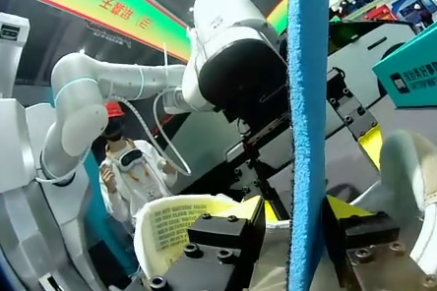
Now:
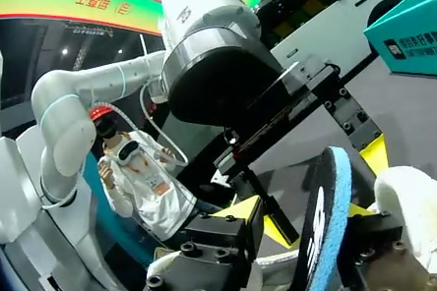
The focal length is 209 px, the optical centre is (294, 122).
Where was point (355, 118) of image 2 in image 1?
[355, 112]
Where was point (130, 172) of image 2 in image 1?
[129, 179]
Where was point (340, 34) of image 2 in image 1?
[351, 77]
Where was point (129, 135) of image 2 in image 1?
[134, 143]
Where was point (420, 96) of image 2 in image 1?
[421, 125]
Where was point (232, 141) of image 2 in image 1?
[244, 131]
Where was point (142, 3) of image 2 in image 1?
[163, 22]
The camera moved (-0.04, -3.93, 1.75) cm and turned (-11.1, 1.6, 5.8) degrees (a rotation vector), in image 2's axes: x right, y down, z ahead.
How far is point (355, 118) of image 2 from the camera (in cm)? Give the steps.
In image 1: (355, 112)
Lens distortion: small
With the camera's turn undone = (355, 112) rotated by (11.1, -1.6, -5.8) degrees = (347, 65)
Parallax in y = 65 - 118 = -53 px
Pixels from centre = 65 - 122 = -57 px
Depth = (focal length · move down - pixels from centre · move ahead) / parallax = (209 · (-3.93) - (-57) · 1.75) / (-53) = (-821.37 - (-99.75)) / (-53) = -721.62 / (-53) = 13.6 cm
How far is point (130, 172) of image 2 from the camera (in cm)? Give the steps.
In image 1: (129, 179)
Lens distortion: too large to triangulate
Depth by eye ≈ 90.8 cm
